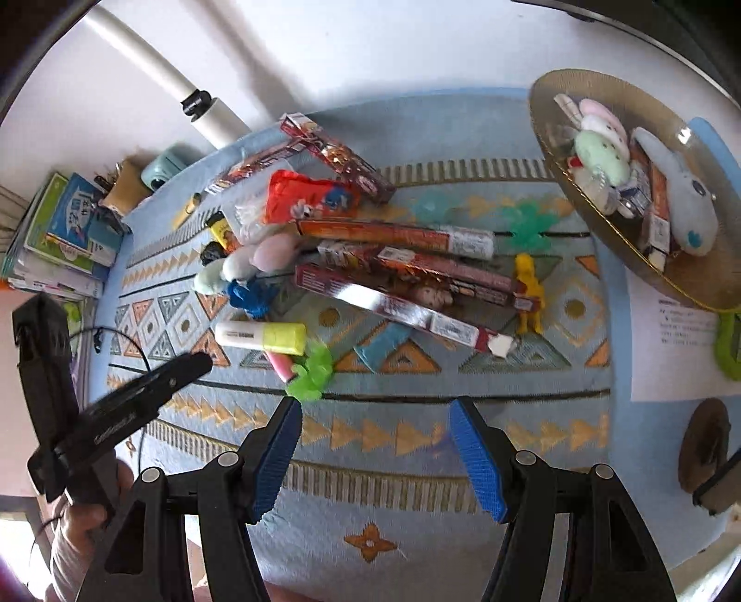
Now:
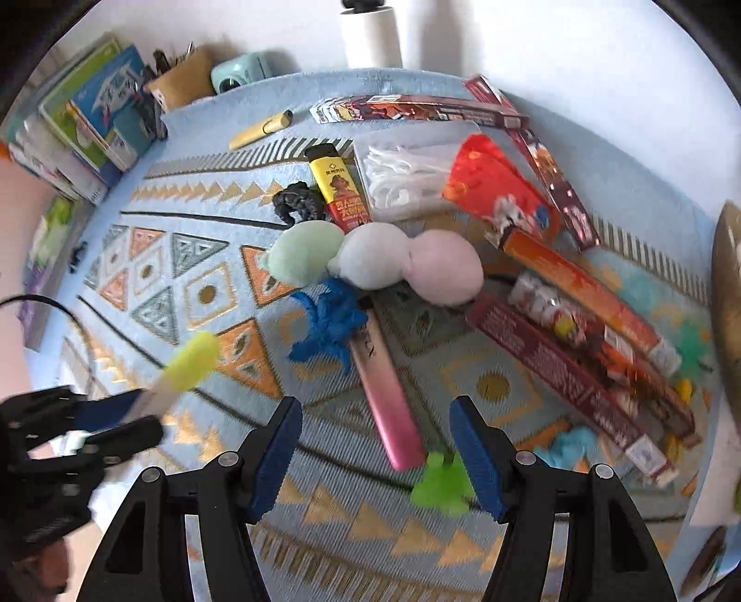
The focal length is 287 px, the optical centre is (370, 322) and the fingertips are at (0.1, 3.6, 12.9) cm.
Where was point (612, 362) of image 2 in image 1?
[396, 270]
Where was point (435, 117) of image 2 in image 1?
[264, 166]
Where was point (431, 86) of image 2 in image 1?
[264, 139]
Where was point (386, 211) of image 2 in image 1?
[254, 239]
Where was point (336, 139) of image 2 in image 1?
[223, 204]
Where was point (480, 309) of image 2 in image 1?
[298, 275]
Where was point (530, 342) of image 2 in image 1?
[327, 281]
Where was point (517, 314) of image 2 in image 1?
[316, 268]
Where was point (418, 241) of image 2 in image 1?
[258, 247]
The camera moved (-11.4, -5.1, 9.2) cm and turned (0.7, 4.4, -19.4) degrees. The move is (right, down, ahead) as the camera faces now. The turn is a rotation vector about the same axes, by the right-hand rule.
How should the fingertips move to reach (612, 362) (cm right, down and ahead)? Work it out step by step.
Same point in image 1: (396, 270)
Lens distortion: too large to triangulate
Depth by eye ≈ 11.0 cm
Right of the camera ≈ 12.8 cm
Down from the camera ≈ 2.1 cm
Offset = (right, down, depth) - fingertips = (12.8, 2.1, 11.0) - (0.1, 3.6, 12.9) = (12.7, -1.5, -1.9) cm
Would the fingertips close on that exact spot? no
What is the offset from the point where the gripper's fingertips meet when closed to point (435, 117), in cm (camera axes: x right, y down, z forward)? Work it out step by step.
Same point in image 1: (264, 166)
Lens distortion: too large to triangulate
Depth by eye ≈ 15.9 cm
Right of the camera ≈ 4.5 cm
Down from the camera ≈ -14.3 cm
Offset = (right, down, depth) - fingertips = (4.5, -14.3, 15.9) - (0.1, 3.6, 12.9) = (4.4, -17.9, 3.0) cm
Would the fingertips close on that exact spot? no
